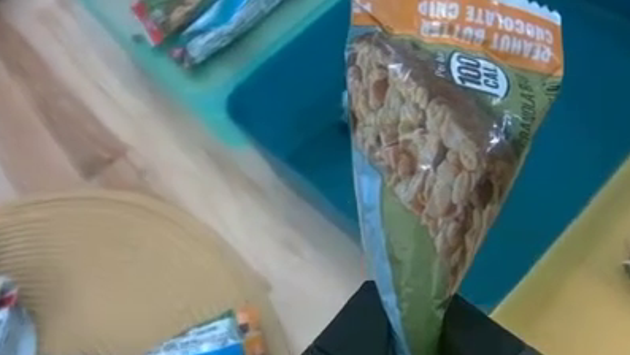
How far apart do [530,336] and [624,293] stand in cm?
5.3

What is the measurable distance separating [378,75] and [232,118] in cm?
21.3

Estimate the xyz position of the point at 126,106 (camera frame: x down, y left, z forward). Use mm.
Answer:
(-54, 146, 415)

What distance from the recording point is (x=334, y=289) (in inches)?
11.46

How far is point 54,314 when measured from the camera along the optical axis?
327 millimetres

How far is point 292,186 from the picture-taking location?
33.5 cm

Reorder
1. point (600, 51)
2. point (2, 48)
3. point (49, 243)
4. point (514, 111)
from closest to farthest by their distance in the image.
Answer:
1. point (514, 111)
2. point (600, 51)
3. point (49, 243)
4. point (2, 48)

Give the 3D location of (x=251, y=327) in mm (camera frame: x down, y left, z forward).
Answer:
(81, 34, 278)

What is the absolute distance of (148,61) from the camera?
1.336ft

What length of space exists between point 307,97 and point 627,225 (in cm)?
20.3

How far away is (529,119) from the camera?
0.272ft

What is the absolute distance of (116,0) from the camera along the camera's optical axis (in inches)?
17.21

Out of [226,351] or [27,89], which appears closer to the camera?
[226,351]

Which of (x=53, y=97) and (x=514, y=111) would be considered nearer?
(x=514, y=111)

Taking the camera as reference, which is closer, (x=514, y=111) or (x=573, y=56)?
(x=514, y=111)

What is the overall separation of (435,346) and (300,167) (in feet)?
0.868

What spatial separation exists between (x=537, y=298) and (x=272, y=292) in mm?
146

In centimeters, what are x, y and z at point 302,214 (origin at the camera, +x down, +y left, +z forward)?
(2.4, 0.7, 32.4)

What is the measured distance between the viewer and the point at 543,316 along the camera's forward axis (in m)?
0.254

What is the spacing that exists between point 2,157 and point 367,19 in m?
0.412

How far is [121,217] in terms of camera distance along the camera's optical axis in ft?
1.170

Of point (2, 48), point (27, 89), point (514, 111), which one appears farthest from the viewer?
point (2, 48)

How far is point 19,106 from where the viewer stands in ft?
1.458
